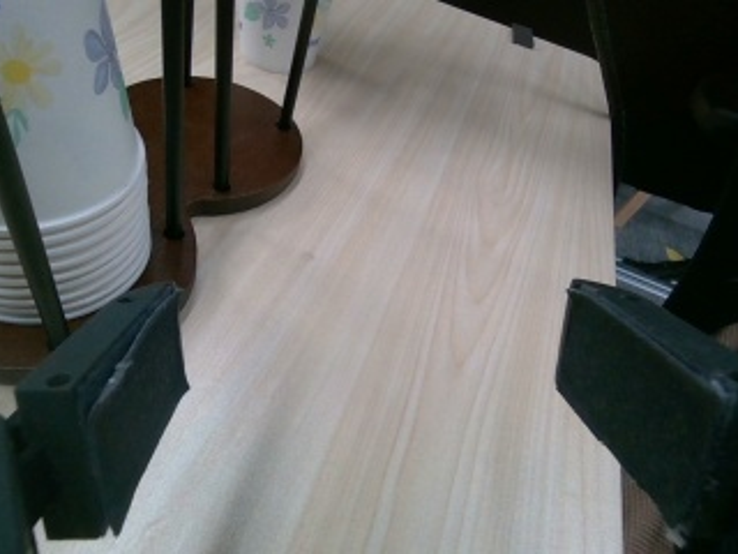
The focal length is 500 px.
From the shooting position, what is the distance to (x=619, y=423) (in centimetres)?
8.5

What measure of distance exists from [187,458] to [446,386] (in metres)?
0.102

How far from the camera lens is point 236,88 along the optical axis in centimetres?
28.6

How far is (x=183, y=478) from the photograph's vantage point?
0.154 metres

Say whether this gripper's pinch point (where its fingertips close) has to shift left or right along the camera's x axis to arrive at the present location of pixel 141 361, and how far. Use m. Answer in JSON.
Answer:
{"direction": "left", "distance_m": 0.035}

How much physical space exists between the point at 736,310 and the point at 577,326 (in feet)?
1.491

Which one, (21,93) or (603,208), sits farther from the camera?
(603,208)

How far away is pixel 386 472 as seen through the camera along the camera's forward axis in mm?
175

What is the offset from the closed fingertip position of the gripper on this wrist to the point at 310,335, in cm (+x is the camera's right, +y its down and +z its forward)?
(-2.3, 1.6, 8.9)

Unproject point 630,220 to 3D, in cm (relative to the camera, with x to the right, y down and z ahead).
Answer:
(77.5, -16.9, 156.2)

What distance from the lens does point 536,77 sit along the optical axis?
17.04 inches

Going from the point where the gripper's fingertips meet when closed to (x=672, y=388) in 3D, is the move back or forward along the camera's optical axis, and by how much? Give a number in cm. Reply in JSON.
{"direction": "back", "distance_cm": 4.1}

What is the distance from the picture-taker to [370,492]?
6.64 inches

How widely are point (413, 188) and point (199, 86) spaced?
13.6cm

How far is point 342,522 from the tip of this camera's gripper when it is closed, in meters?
0.085

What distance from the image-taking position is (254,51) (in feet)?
1.073

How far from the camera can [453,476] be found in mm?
181

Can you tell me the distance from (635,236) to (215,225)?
1.536 meters

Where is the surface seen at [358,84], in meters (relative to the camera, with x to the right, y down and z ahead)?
(-0.008, -0.135, 0.351)

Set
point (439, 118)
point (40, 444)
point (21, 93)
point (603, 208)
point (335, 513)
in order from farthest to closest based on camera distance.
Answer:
1. point (439, 118)
2. point (603, 208)
3. point (335, 513)
4. point (21, 93)
5. point (40, 444)

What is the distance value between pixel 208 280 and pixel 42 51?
112 mm

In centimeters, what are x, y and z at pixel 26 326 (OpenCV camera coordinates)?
(-11.6, 1.7, 15.9)

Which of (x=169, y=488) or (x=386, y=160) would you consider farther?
(x=386, y=160)

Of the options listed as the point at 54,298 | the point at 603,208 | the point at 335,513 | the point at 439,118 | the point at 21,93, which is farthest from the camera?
the point at 439,118

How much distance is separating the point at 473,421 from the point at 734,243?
34.2 centimetres

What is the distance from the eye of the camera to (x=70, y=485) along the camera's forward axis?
0.062m

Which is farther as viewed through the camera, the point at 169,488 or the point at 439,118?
the point at 439,118
